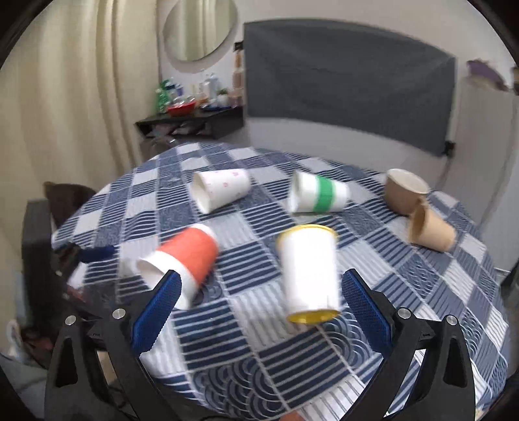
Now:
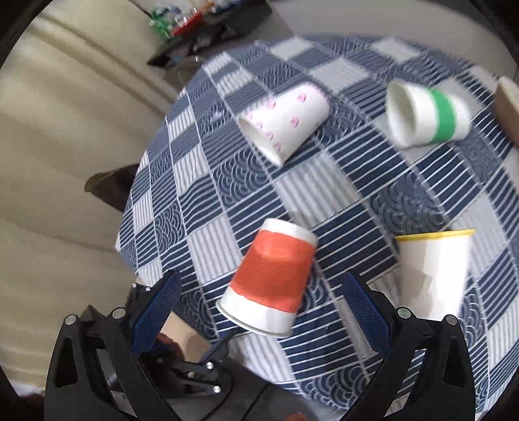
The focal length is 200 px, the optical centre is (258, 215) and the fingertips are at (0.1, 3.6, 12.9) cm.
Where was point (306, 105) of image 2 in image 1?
[236, 178]
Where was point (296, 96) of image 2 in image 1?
[232, 172]
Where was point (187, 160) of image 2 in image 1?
[141, 199]
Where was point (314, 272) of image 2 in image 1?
[213, 276]
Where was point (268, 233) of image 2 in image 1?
[189, 228]
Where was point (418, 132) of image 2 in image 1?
[302, 198]
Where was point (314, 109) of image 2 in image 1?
[240, 182]
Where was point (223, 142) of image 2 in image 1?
[172, 195]
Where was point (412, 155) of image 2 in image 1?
[301, 219]
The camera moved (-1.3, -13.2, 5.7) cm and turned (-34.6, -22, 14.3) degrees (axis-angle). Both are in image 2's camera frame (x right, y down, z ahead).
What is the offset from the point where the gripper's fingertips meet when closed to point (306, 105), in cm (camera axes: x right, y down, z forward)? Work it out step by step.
Match in image 1: (236, 178)
Lens distortion: too large to triangulate
Depth ≈ 18.4 cm
Right of the camera ≈ 5.1 cm
Down from the camera ≈ -11.6 cm
Offset = (right, down, depth) - fingertips = (5.1, -11.6, 18.4) - (0.1, 3.6, 12.9) = (5.0, -15.2, 5.5) cm
Between the fingers? no
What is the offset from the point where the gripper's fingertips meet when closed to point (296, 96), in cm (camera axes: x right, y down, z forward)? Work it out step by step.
Match in image 1: (232, 172)
Lens distortion: too large to triangulate
Depth ≈ 18.4 cm
Right of the camera ≈ 4.1 cm
Down from the camera ≈ -12.7 cm
Offset = (right, down, depth) - fingertips = (4.1, -12.7, 18.4) - (0.1, 3.6, 12.9) = (4.0, -16.3, 5.5) cm
Between the fingers? no
